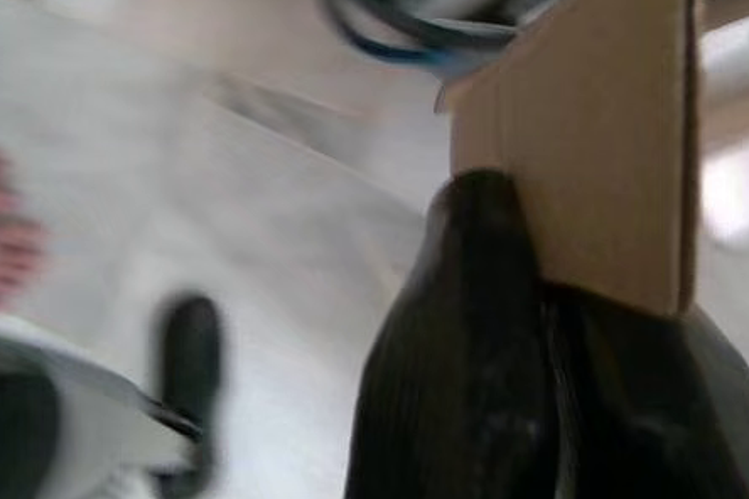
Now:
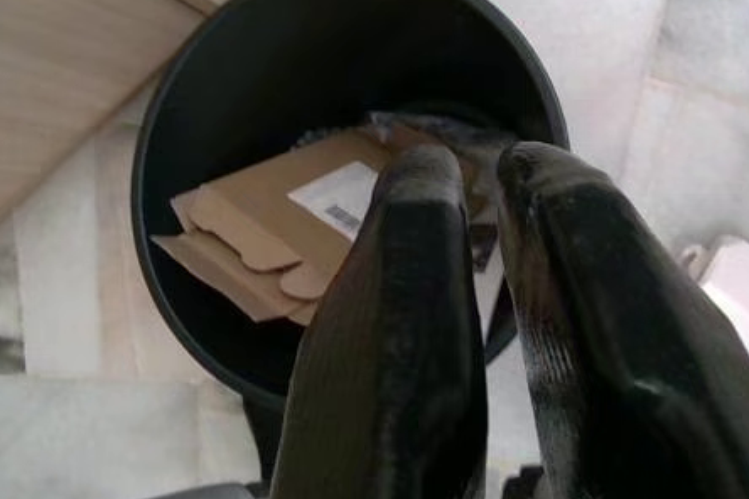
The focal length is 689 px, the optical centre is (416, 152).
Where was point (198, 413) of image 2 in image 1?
[190, 99]
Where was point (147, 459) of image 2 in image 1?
[125, 121]
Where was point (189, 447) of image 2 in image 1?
[172, 124]
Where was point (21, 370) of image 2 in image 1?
out of view
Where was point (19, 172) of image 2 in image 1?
out of view
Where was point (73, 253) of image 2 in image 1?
out of view
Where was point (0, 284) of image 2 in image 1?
out of view
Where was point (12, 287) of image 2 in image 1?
out of view
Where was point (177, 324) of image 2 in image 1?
out of view
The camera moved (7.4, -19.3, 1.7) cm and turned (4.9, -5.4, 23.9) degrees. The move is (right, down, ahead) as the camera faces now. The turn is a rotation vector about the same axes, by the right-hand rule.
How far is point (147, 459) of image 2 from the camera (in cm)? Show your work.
In image 1: (125, 121)
Lens distortion: small
Corrected for the turn = (125, 121) rotated by (-4.9, 5.4, -23.9) degrees = (219, 283)
Shift in y = 283 - 459 = -176 px
Pixels from centre = 283 - 152 = 131 px
Depth = (focal length * move down - pixels from centre * move ahead) / shift = (689 * (-19.3) - 131 * 1.7) / (-176) = (-13297.7 - 222.7) / (-176) = -13520.4 / (-176) = 76.8 cm
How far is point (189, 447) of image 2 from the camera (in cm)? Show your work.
In image 1: (172, 124)
Lens distortion: small
Corrected for the turn = (172, 124) rotated by (-4.9, 5.4, -23.9) degrees = (261, 267)
Shift in y = 267 - 447 = -180 px
Pixels from centre = 267 - 152 = 115 px
Depth = (focal length * move down - pixels from centre * move ahead) / shift = (689 * (-19.3) - 115 * 1.7) / (-180) = (-13297.7 - 195.5) / (-180) = -13493.2 / (-180) = 75.0 cm
